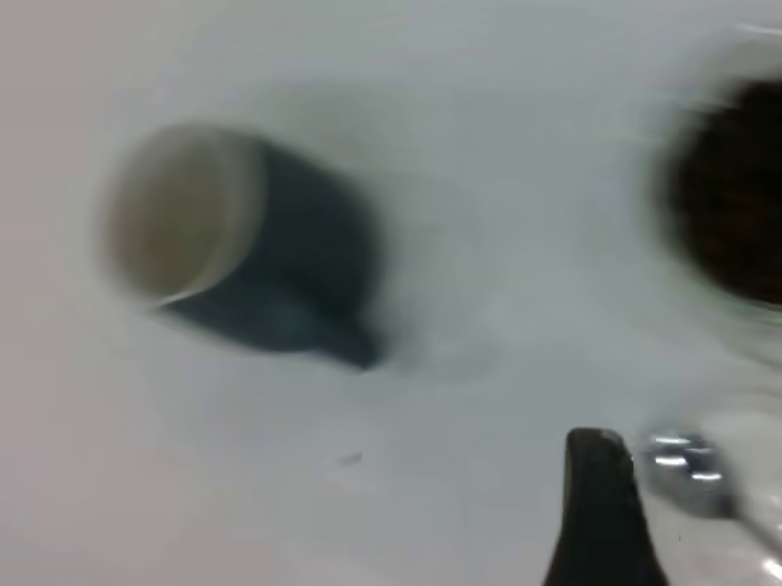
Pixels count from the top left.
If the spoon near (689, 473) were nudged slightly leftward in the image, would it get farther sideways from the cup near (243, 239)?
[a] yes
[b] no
[b]
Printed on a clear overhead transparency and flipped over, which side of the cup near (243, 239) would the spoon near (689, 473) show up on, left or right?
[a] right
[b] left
[b]
